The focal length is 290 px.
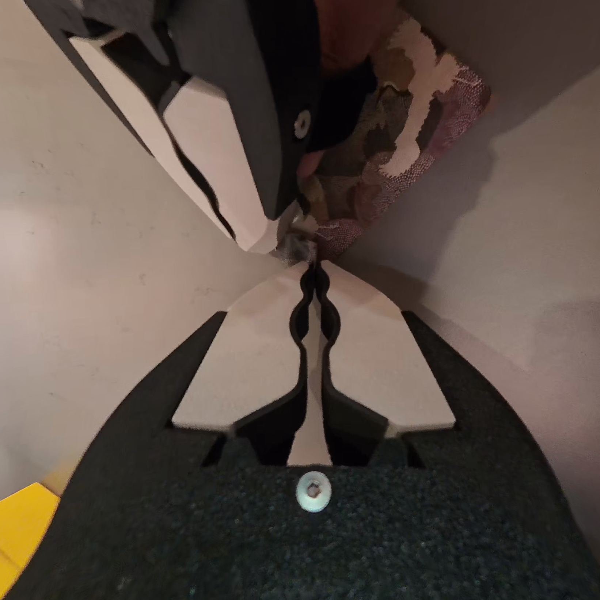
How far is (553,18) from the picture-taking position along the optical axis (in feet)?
0.290

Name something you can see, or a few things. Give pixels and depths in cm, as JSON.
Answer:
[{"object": "patterned paper", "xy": [393, 126], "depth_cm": 11.7}, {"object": "pale table", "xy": [63, 277], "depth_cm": 24.3}]

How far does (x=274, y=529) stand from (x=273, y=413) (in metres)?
0.024

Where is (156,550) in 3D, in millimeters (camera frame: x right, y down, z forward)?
(-20, 36, 46)

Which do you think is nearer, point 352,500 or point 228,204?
point 352,500

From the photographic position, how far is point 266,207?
0.088 meters

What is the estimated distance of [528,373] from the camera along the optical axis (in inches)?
4.54

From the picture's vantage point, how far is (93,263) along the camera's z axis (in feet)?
0.730

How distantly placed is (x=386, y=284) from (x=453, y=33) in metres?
0.099

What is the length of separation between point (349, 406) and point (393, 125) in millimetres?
112

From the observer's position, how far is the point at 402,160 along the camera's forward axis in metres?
0.118

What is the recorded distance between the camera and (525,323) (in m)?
0.112

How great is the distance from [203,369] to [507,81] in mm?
140

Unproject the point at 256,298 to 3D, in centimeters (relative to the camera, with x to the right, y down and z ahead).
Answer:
(-1.5, -0.1, 10.2)

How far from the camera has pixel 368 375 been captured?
0.073 m

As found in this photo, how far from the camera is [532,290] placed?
0.109m

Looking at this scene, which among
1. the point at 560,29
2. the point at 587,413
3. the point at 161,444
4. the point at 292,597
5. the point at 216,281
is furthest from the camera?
the point at 216,281

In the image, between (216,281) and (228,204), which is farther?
(216,281)
